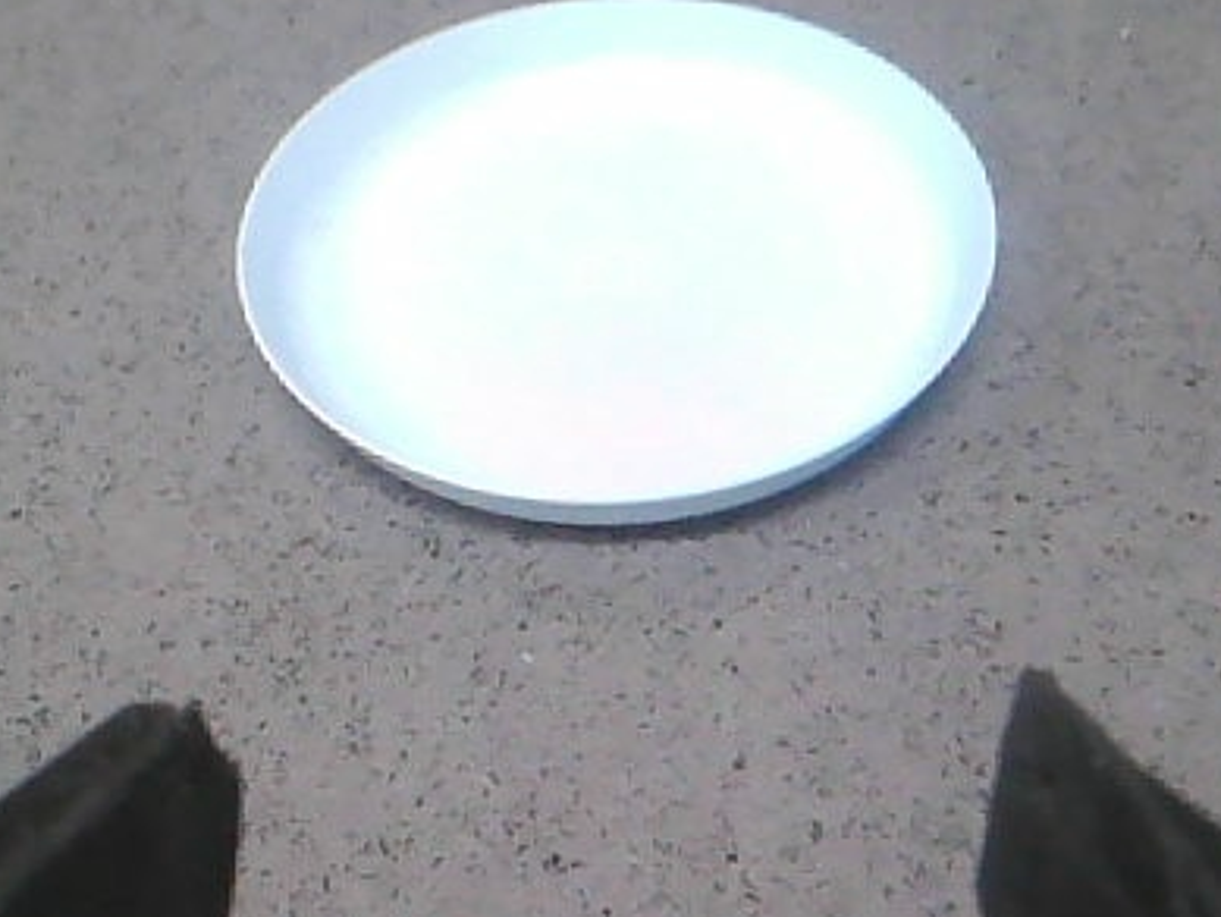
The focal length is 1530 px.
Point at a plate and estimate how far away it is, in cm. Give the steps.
Position in the image: (601, 262)
Opposite edges: (240, 260), (993, 260)
Size in pixels = 993 − 240 = 753 px
True size ≈ 18.2 cm
Depth = focal length × true size / size in pixels = 1530 × 18.2 / 753 = 37.0 cm
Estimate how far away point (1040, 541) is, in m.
0.33
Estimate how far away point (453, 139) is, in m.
0.43
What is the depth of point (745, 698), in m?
0.31
